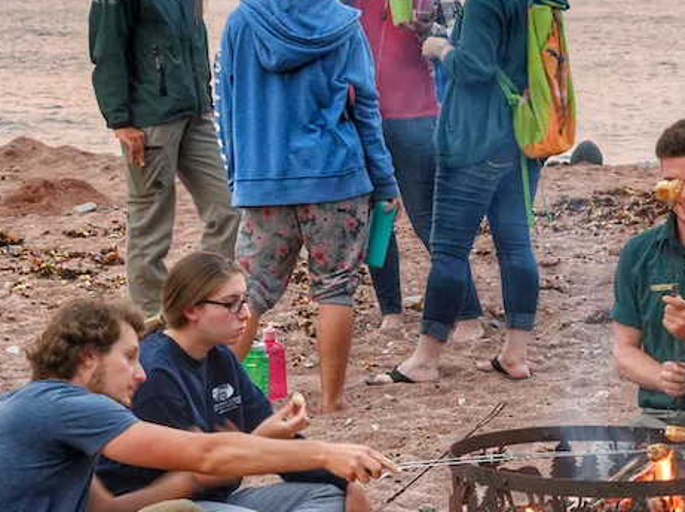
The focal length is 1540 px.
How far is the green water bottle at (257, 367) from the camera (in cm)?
653.1
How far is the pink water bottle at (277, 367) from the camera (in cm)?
675.4
